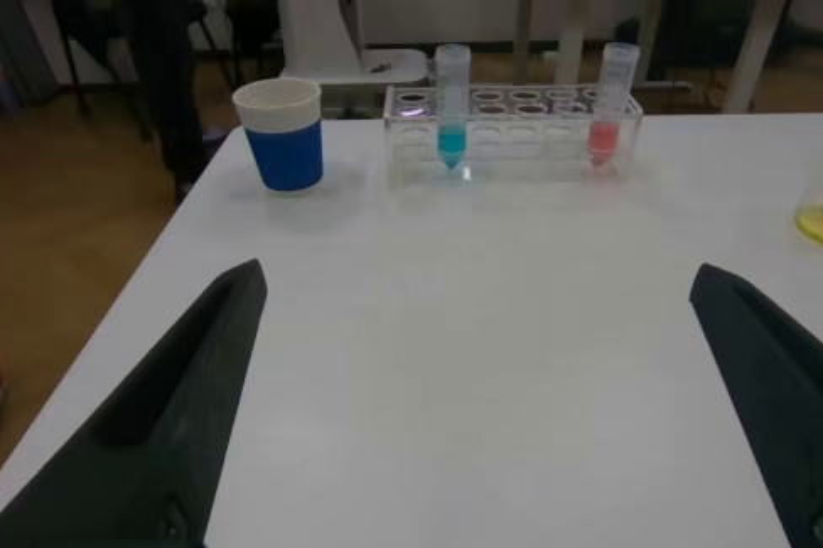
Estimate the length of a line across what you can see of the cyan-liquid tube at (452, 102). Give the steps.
True span ≈ 10.9 cm
Edges: (452, 44), (452, 167)
Span in pixels = 167 - 44 = 123 px
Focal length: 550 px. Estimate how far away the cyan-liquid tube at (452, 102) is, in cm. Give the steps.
Depth = focal length × true span / span in pixels = 550 × 10.9 / 123 = 48.7 cm
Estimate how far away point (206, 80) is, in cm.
295.2
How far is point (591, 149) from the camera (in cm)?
52.2
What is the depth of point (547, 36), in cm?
329.7
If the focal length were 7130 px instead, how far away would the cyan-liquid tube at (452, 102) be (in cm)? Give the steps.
Depth = focal length × true span / span in pixels = 7130 × 10.9 / 123 = 631.8 cm
